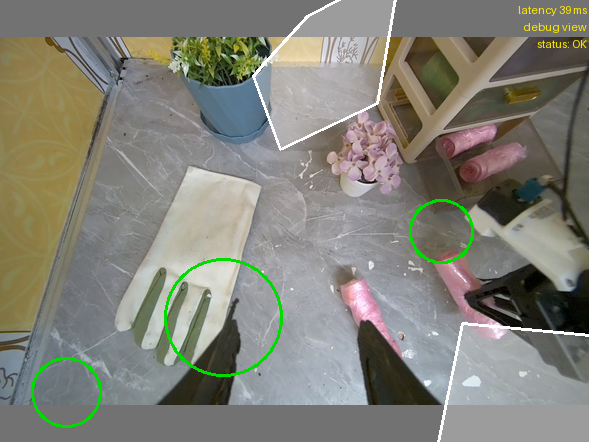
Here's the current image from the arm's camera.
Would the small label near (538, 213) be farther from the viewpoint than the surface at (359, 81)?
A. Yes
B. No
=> B. No
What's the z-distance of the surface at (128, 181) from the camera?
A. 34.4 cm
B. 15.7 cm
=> A. 34.4 cm
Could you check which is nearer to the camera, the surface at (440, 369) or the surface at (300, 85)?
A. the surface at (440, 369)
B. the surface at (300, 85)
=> A. the surface at (440, 369)
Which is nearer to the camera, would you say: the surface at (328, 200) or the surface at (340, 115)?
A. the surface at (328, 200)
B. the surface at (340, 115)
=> A. the surface at (328, 200)
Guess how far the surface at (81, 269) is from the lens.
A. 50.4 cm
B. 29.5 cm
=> B. 29.5 cm
